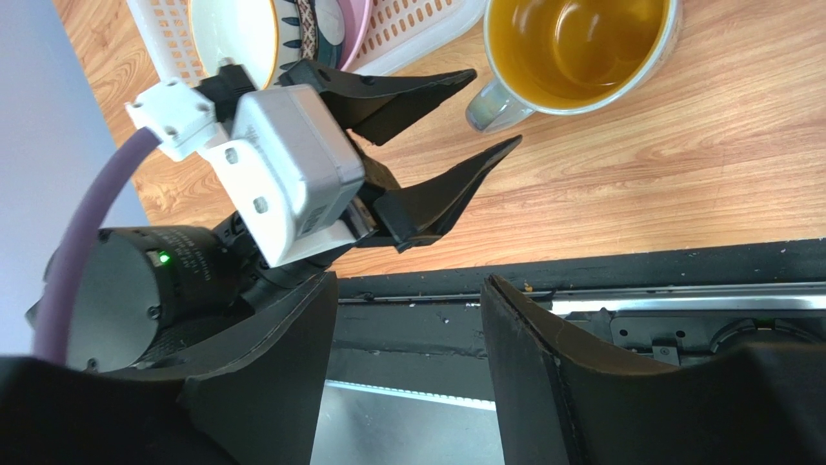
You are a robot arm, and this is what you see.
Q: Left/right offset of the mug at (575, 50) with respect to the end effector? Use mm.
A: From here, 121 mm to the right.
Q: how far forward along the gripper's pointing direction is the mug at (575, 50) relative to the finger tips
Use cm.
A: Approx. 20.9 cm.
